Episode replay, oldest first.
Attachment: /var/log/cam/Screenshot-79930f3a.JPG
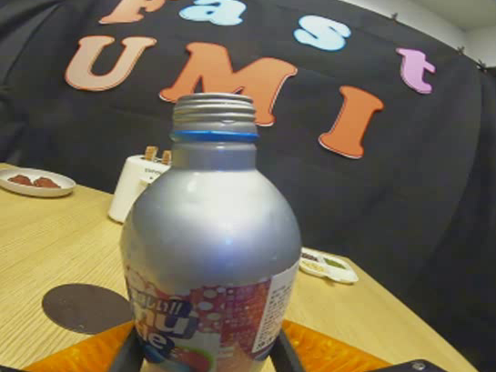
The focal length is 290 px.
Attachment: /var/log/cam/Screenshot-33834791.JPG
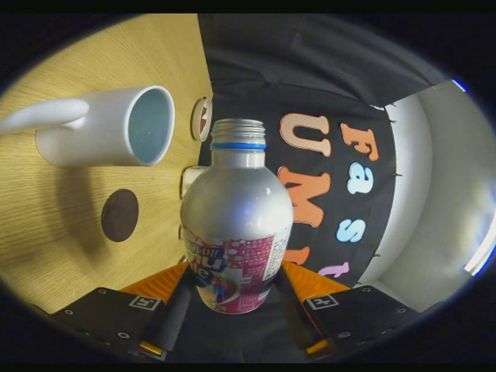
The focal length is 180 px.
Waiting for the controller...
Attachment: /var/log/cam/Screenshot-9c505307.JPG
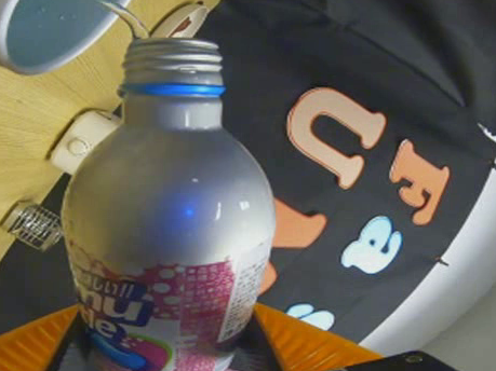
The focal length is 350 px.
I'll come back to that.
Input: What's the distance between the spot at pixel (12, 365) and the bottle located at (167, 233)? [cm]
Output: Estimated: 7.1 centimetres.
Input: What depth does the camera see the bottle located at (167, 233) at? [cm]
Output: Estimated at 8.5 centimetres.
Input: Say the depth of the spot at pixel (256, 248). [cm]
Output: Estimated at 10.2 centimetres.
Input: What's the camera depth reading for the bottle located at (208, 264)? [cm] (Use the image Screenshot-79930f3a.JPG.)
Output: Close to 8.4 centimetres.
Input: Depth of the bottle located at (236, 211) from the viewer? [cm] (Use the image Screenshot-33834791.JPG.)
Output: 8.6 centimetres from the camera.
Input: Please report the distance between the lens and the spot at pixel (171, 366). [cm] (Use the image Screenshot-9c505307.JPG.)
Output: It's 10.7 centimetres away.
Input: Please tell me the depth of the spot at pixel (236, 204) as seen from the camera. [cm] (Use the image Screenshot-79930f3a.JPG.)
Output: The spot at pixel (236, 204) sits about 9.3 centimetres away.
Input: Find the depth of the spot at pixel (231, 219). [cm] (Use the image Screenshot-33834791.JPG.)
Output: Its depth is about 8.6 centimetres.
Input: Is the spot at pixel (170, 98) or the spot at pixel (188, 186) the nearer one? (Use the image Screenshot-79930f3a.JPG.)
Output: the spot at pixel (188, 186)
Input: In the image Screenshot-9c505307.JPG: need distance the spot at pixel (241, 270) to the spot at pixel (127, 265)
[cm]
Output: It comes to 3.3 centimetres.
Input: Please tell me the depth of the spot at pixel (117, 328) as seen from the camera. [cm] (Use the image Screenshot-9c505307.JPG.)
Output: Depth: 9.9 centimetres.
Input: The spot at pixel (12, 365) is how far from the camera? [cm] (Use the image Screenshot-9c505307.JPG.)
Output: It's 7.4 centimetres away.
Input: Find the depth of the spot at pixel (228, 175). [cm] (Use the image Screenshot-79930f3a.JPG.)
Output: 9.8 centimetres, roughly.
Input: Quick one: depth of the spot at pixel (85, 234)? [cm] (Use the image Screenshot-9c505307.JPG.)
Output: About 8.8 centimetres.
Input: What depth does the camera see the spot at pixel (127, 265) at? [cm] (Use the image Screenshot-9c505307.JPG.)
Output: It's 8.7 centimetres away.
